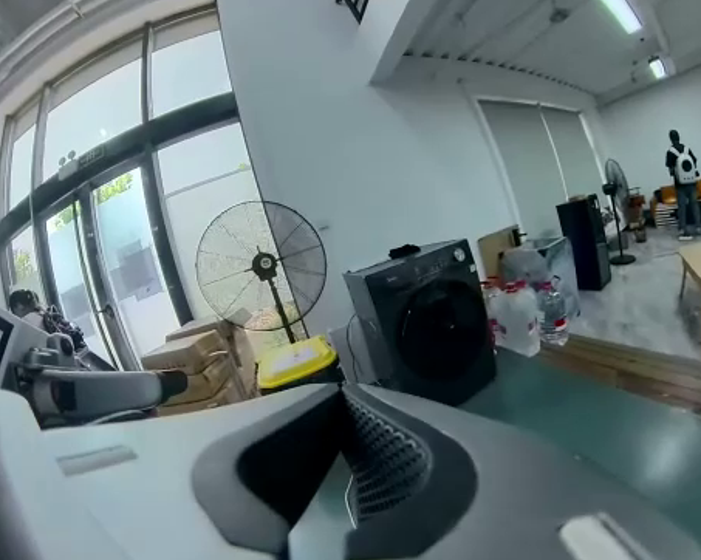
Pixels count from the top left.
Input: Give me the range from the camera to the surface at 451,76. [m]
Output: 1.948m
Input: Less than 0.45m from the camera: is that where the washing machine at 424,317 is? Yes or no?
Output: No
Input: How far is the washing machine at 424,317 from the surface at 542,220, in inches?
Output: 110.3in
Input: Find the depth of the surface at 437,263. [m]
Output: 1.084m
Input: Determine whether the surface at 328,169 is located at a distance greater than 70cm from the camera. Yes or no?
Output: Yes
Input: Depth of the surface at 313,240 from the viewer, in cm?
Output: 151.8cm
